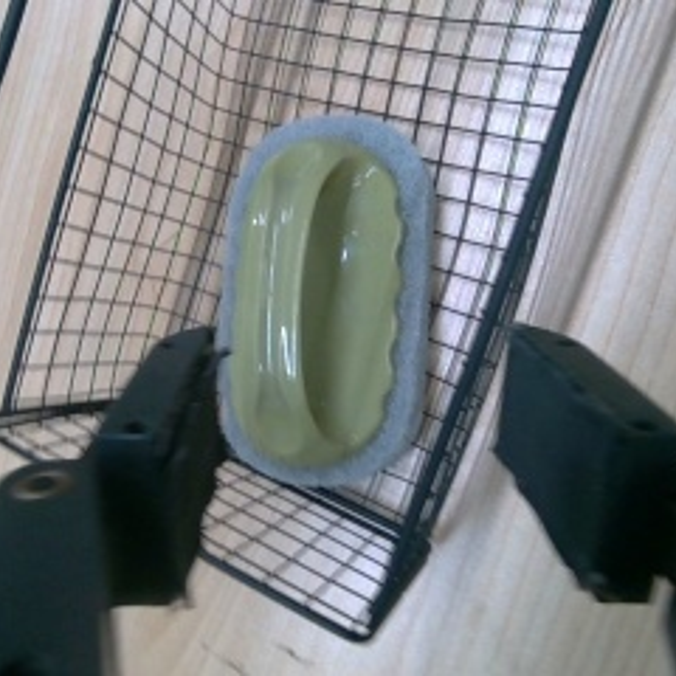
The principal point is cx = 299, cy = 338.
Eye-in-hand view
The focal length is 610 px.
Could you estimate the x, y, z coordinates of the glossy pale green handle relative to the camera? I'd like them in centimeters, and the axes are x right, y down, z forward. (0.8, -3.4, 20.0)
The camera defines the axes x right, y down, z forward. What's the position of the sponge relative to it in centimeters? (0.8, -0.2, 20.3)
